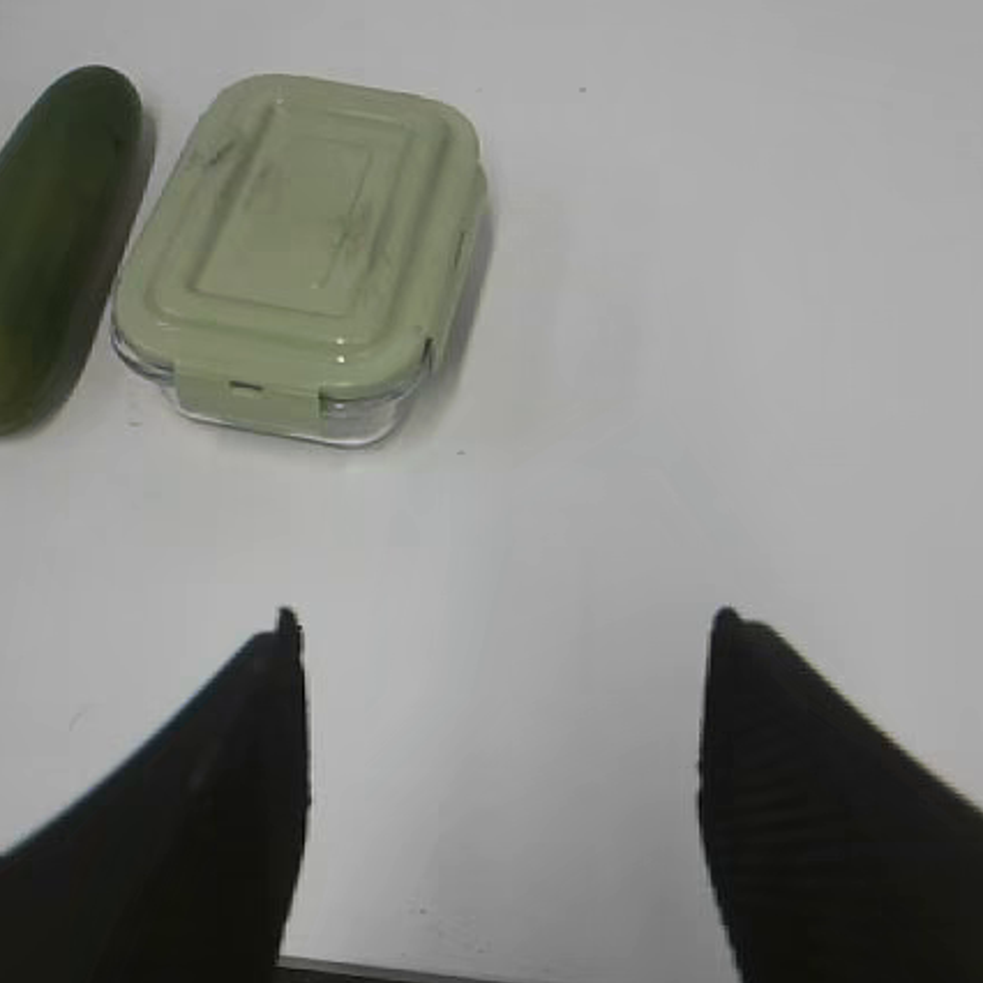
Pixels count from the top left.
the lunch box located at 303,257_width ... 11 cm
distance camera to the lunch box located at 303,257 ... 38 cm
